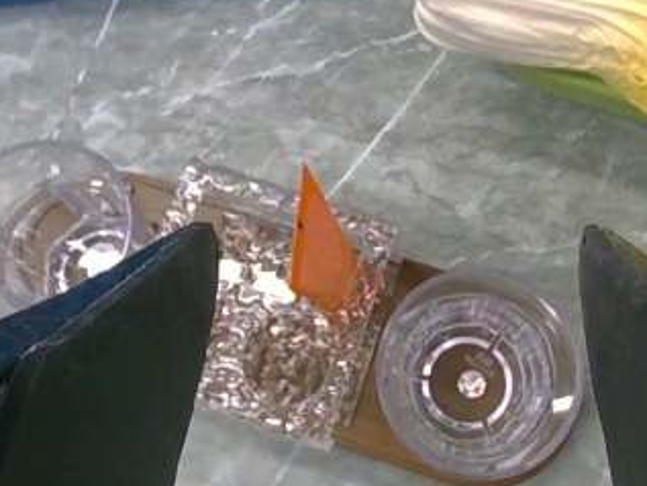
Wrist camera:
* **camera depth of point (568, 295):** 17.5 inches
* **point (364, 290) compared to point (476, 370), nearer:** point (364, 290)
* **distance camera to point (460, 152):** 18.5 inches
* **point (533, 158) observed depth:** 18.2 inches
